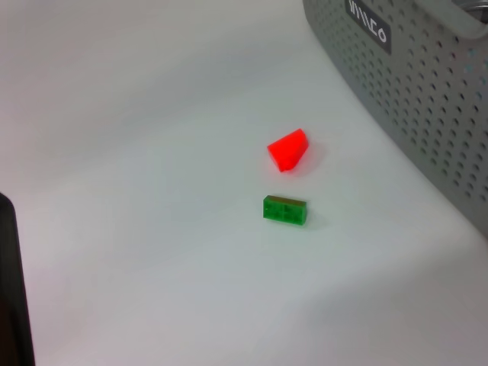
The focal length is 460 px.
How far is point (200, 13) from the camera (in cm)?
50.9
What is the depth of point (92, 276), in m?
0.367
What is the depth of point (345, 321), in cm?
30.2
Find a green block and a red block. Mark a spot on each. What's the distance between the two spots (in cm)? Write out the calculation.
Green block: at (278, 209), depth ≈ 34.5 cm
Red block: at (287, 152), depth ≈ 36.5 cm
Gap across the image ≈ 4.5 cm
Depth gap = 36.5 - 34.5 = 2.0 cm
Straight-line distance = sqrt(gap across the image^2 + depth gap^2) = sqrt(4.5^2 + 2.0^2) = 4.9 cm
